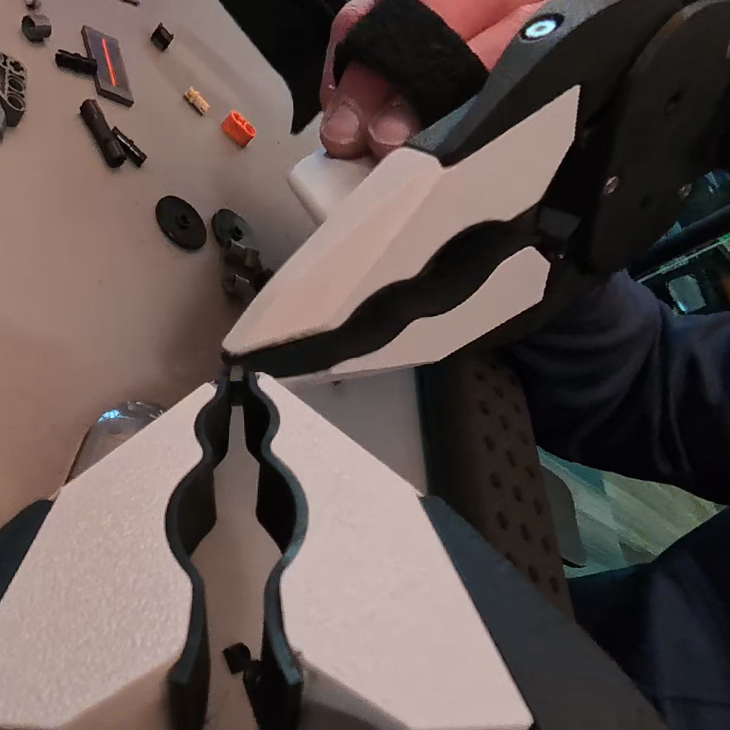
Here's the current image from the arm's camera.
Q1. distance from camera to the spot at pixel (x=114, y=29), in inches? Roughly is fine. Number only.
A1. 11

Q2. The spot at pixel (x=569, y=67): less than 4 in from camera? (Y/N)
A2. N

Q3. Farther one, the spot at pixel (x=29, y=409) or the spot at pixel (x=83, y=716)?
A3. spot at pixel (x=29, y=409)

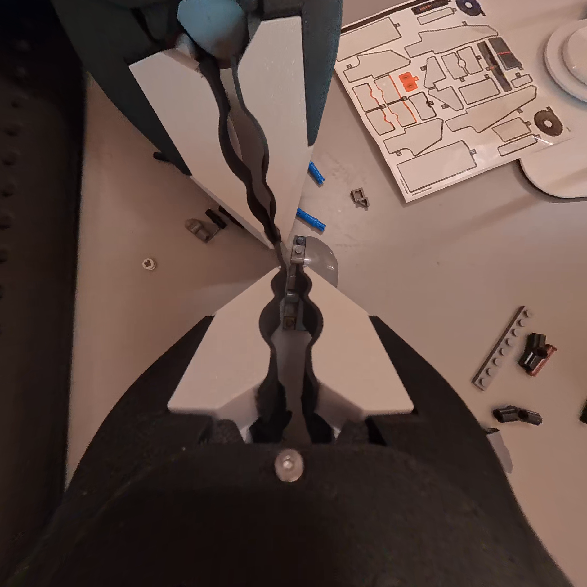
Q4. distance from camera to the spot at pixel (x=578, y=413), in inches? Roughly is fine. Number only.
A4. 6

Q5. The long grey plate located at (x=500, y=347): less than 20 in from camera? (Y/N)
A5. Y

Q6. Farther one, the sticker sheet located at (x=445, y=91) or the dark grey studded plate located at (x=298, y=249)?
A6. sticker sheet

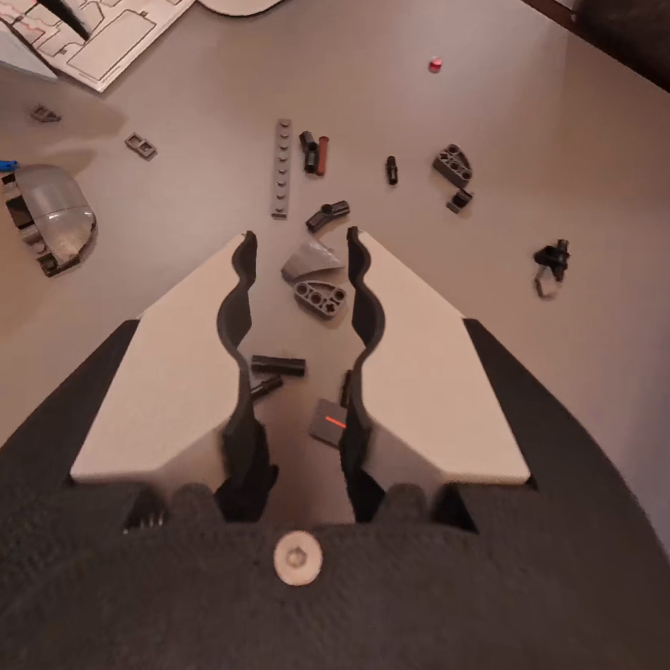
Q7. distance from camera to the long grey plate located at (x=281, y=168), in inches? Roughly is fine. Number only.
A7. 8

Q8. The spot at pixel (x=387, y=229): less than 12 in from camera? (Y/N)
A8. Y

Q9. Farther one, the spot at pixel (x=445, y=114) or the spot at pixel (x=30, y=430)?
A9. spot at pixel (x=445, y=114)

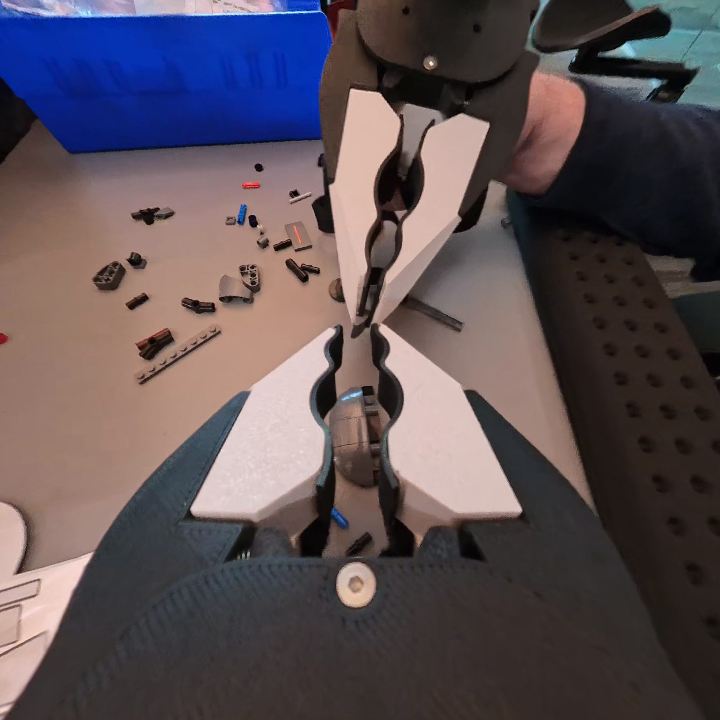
Q10. distance from camera to the grey table located at (x=71, y=414), in inches? Roughly is fine. Number only.
A10. 8

Q11. The spot at pixel (x=97, y=165): less than 7 in from camera? (Y/N)
A11. N

Q12. Farther one, the blue bin located at (x=154, y=78) or the spot at pixel (x=400, y=123)?
A12. blue bin located at (x=154, y=78)

